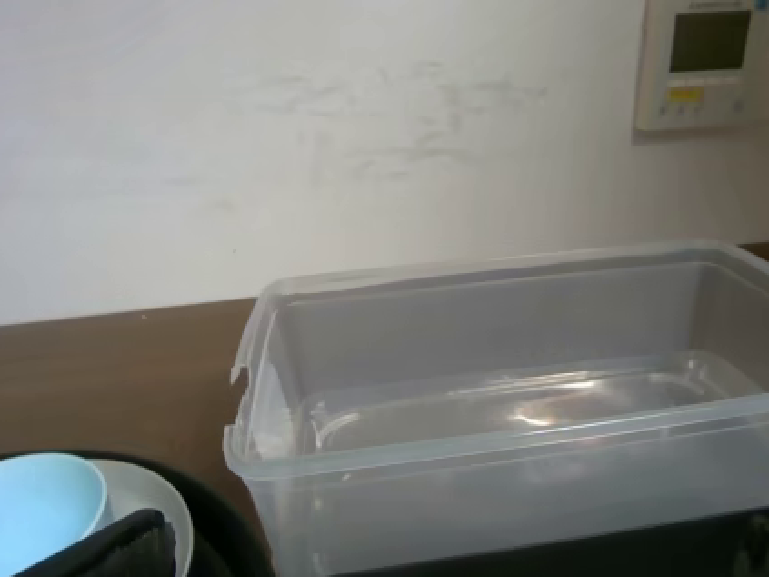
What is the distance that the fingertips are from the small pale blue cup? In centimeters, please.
23.6
